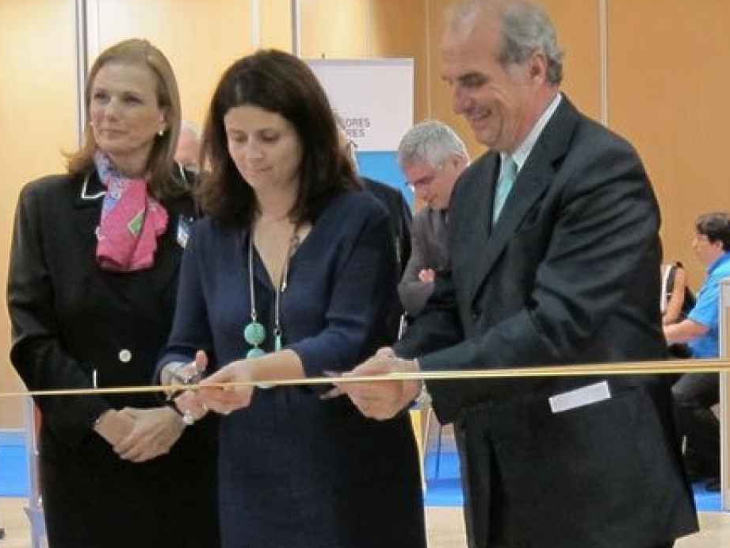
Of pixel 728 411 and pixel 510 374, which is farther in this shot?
pixel 728 411

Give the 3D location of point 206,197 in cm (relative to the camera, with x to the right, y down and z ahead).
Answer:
(-30, -14, 315)

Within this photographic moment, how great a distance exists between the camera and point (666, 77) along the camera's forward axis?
38.7 ft

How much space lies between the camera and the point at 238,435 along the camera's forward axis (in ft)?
9.97

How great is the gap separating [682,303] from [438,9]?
13.4ft

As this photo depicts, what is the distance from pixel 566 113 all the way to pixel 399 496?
30.5 inches

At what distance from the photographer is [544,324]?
8.54ft

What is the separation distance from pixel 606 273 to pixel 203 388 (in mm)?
734

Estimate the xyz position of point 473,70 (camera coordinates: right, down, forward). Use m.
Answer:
(0.18, -0.34, 2.74)

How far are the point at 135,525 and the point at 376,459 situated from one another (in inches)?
24.3

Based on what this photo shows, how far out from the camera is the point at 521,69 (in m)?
2.76

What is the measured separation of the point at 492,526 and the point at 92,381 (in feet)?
3.13

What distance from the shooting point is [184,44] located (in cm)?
1086

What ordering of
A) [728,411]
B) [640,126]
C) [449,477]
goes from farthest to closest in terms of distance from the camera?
[640,126] → [449,477] → [728,411]

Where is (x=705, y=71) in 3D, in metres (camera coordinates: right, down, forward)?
(2.41, -1.43, 11.68)

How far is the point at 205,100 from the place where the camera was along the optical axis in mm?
10678

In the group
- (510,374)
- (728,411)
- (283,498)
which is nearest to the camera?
(510,374)

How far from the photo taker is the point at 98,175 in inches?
134

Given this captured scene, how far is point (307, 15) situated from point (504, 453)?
8771 mm

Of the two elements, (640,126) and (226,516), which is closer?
(226,516)

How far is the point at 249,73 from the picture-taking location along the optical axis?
3015 mm

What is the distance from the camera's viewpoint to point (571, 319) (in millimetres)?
2594

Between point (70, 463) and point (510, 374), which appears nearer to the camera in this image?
point (510, 374)
